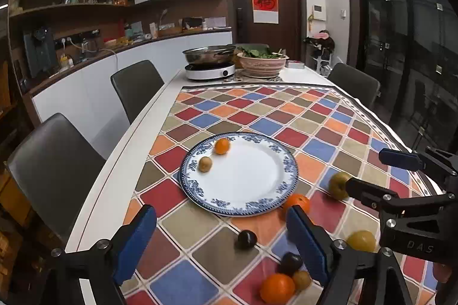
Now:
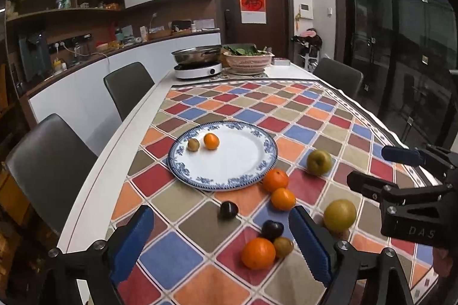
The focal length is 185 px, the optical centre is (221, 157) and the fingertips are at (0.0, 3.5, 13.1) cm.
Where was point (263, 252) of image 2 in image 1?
[284, 290]
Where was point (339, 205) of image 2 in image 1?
[360, 236]
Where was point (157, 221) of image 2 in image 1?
[168, 246]
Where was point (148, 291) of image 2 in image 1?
out of view
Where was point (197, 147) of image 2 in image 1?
[211, 165]
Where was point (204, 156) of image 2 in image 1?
[219, 174]
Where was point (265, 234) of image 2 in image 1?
[284, 266]
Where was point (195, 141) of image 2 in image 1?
[209, 159]
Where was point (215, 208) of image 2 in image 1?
[231, 235]
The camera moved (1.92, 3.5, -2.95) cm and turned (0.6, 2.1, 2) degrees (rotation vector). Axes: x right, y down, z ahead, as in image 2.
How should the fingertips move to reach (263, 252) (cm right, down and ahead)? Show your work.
Same point in image 1: (284, 290)
Lens distortion: too large to triangulate
Depth ≈ 18.1 cm
Right of the camera ≈ 4.7 cm
Down from the camera ≈ 10.5 cm
Offset = (right, down, depth) - fingertips = (4.7, 10.5, 18.1) - (0.0, 3.5, 13.1) = (4.7, 7.0, 5.0) cm
Between the fingers? no
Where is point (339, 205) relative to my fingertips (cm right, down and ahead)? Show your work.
Same point in image 1: (360, 236)
Lens distortion: too large to triangulate
Depth ≈ 20.2 cm
Right of the camera ≈ 15.7 cm
Down from the camera ≈ 6.4 cm
Offset = (right, down, depth) - fingertips = (15.7, 6.4, 20.2) - (0.0, 3.5, 13.1) = (15.7, 2.9, 7.1) cm
Between the fingers? no
